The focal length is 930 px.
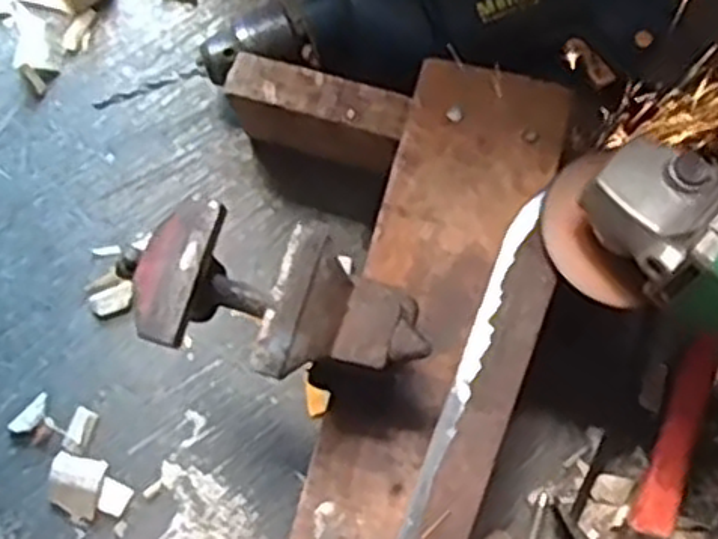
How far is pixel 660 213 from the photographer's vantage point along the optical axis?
1.302ft

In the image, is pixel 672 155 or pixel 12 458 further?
pixel 12 458

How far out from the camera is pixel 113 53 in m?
0.60

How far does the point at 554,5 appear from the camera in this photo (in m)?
0.54

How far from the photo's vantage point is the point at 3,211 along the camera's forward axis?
1.902 feet

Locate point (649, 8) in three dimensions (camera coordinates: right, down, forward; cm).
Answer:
(17.0, -15.3, 53.7)

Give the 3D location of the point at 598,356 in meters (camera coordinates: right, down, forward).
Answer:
(0.142, 0.052, 0.549)

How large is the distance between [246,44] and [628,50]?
222 millimetres

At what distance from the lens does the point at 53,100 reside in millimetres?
592

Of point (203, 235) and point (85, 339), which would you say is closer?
point (203, 235)

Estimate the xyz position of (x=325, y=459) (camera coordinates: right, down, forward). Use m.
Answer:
(-0.015, 0.089, 0.439)

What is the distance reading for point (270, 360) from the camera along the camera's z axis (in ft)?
1.22

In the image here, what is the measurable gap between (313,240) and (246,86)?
0.535ft

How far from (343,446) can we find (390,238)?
10.2 centimetres

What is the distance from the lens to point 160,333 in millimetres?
372

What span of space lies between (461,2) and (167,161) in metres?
0.20

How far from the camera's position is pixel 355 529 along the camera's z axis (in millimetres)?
434

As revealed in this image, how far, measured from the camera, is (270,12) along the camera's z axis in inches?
21.40

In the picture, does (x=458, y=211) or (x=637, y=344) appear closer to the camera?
(x=458, y=211)

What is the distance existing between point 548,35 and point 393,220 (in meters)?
0.17

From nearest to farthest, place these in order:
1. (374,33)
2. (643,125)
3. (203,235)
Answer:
(203,235) < (643,125) < (374,33)

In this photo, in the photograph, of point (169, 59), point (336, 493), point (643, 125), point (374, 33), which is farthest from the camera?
point (169, 59)

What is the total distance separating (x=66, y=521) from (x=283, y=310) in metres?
0.25
